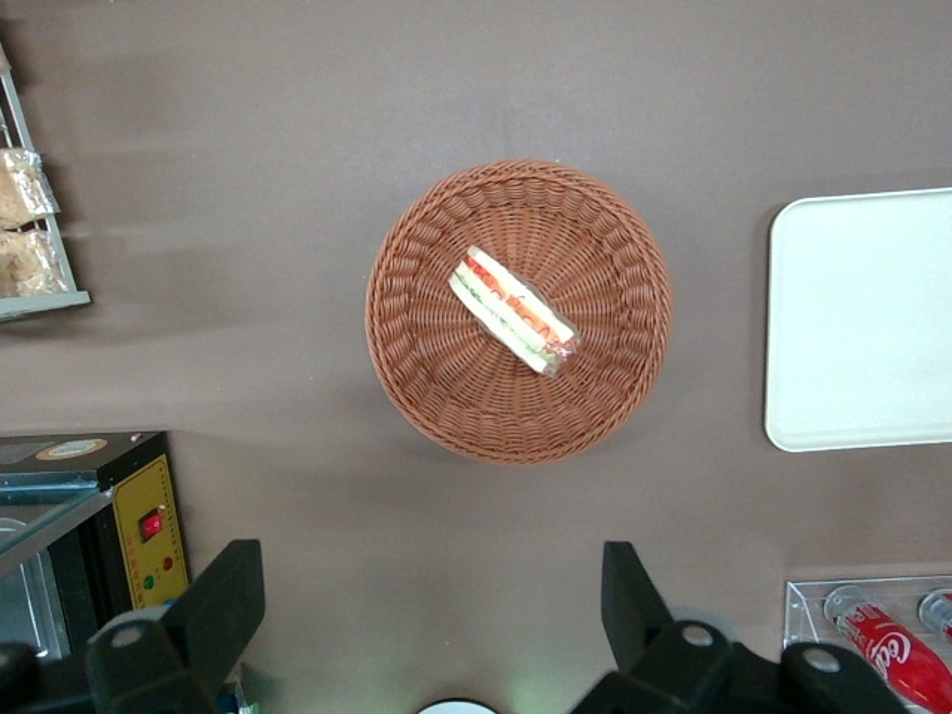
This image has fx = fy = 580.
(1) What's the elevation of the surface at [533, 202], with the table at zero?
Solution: 1.9 centimetres
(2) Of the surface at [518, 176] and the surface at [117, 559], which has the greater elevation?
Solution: the surface at [117, 559]
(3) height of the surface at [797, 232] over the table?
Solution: 0.0 centimetres
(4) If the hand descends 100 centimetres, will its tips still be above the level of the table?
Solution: no
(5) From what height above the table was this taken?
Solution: 60.2 centimetres
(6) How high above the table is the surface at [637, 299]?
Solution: 3.3 centimetres
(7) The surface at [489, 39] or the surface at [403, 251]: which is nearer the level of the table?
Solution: the surface at [489, 39]
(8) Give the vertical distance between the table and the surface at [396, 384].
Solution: 5.1 centimetres
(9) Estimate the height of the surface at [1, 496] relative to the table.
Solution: 12.4 centimetres
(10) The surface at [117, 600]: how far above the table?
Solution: 12.7 centimetres
